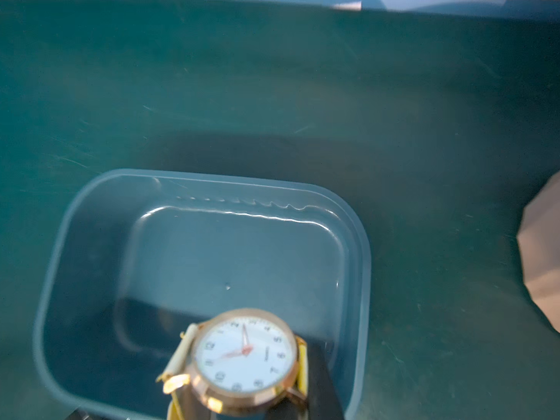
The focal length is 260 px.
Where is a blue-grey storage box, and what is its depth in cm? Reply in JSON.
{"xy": [177, 247], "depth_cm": 25.1}
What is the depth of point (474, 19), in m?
0.258
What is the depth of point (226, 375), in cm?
6.8
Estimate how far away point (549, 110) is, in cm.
23.3
